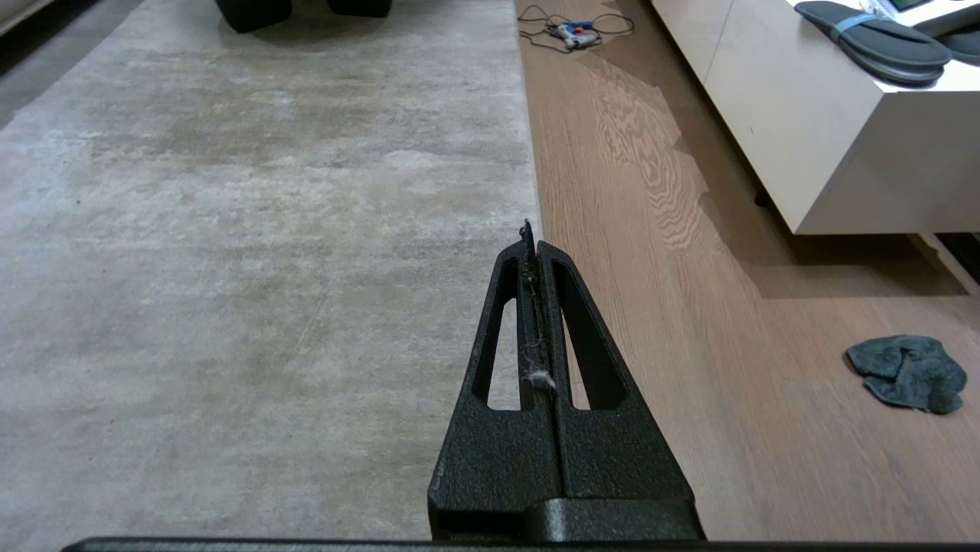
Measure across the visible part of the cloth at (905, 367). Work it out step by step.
True size ≈ 12.3 cm
Edge pixels: (898, 406), (911, 335)
Size in pixels = √((911 − 898)² + (406 − 335)²) = 72 px
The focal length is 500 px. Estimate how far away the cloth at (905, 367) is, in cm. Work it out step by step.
Depth = focal length × true size / size in pixels = 500 × 12.3 / 72 = 85.4 cm
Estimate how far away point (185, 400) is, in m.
0.82
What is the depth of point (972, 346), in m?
0.90
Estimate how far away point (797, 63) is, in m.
0.91
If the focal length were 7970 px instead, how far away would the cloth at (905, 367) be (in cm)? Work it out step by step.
Depth = focal length × true size / size in pixels = 7970 × 12.3 / 72 = 1361.5 cm
